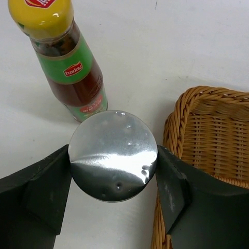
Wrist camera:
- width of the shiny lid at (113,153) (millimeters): 53
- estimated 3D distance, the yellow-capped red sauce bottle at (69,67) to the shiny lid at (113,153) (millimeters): 71
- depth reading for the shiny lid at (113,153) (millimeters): 120
